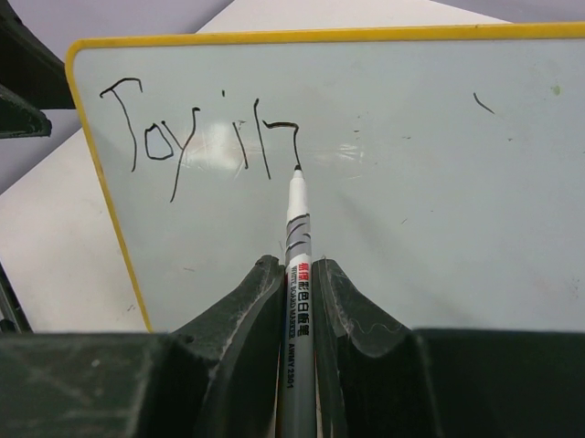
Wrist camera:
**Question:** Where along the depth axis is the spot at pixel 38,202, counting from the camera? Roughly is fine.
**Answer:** Its depth is about 61 cm.

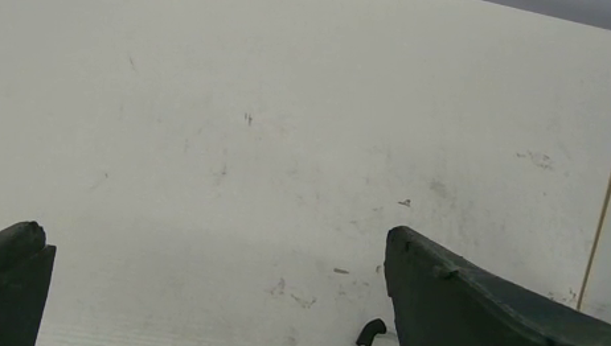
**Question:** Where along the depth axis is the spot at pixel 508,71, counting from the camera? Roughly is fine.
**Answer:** Its depth is about 63 cm.

